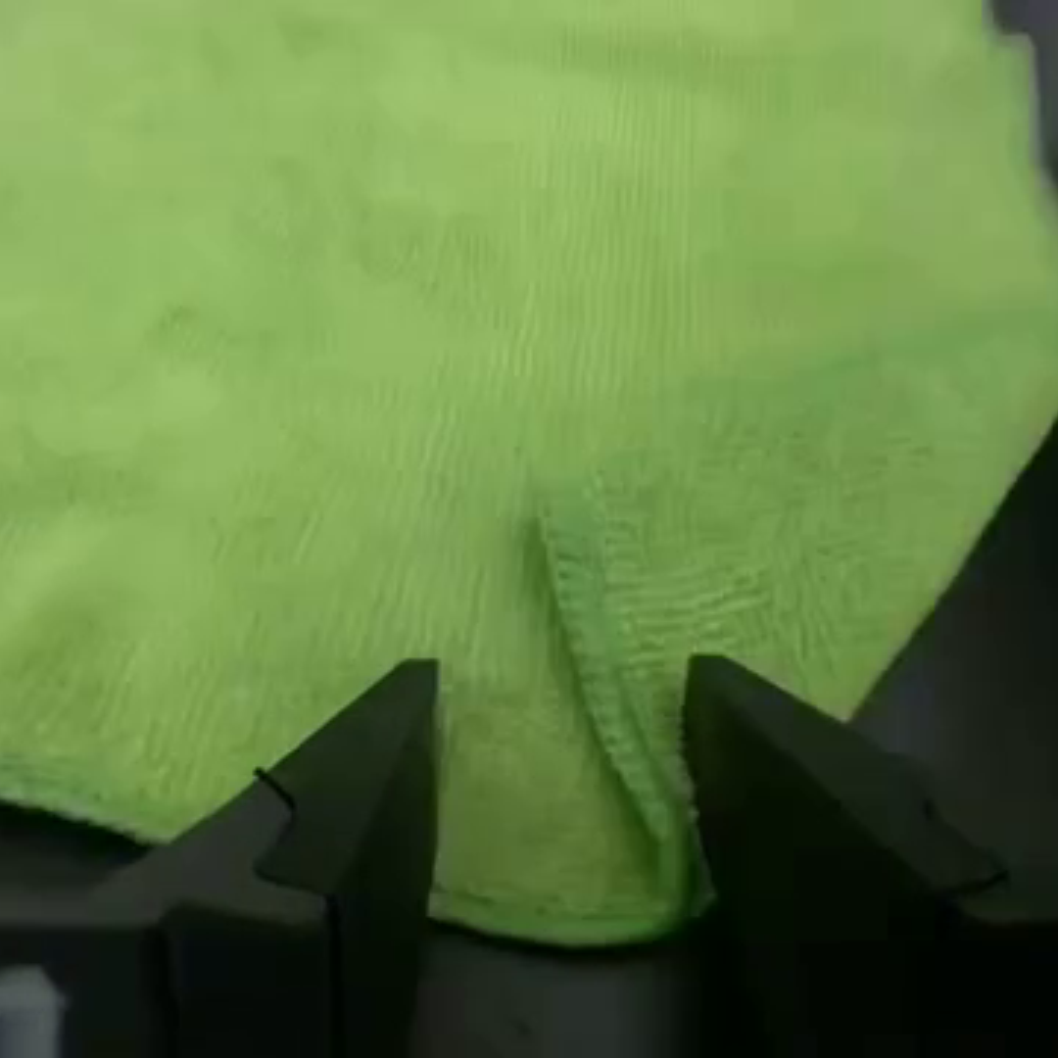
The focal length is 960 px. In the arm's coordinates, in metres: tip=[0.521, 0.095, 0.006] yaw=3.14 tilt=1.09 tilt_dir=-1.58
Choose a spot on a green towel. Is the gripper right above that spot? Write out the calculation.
Green towel: pixel (265, 348)
Spot straight below the gripper: (557, 721)
Error right in the image ≈ -0.042 m
Error up in the image ≈ 0.060 m
Image right, in the arm's axes = (cos(yaw), sin(yaw)) = (cos(3.14), sin(3.14)) = (-1.000, 0.002)
Image up, in the arm's axes = (-sin(yaw), cos(yaw)) = (-0.002, -1.000)
Move = error right × image right + error up × image up = -0.042 × (-1.000, 0.002) + 0.060 × (-0.002, -1.000) = (0.042, -0.060) m
Target = tip + move = (0.521, 0.095) + (0.042, -0.060) = (0.563, 0.035) m
Length of the move = √(0.042² + (-0.060)²) = 0.073 m
Lined up (within 0.02 m)? 0.073 ≥ 0.02, so no
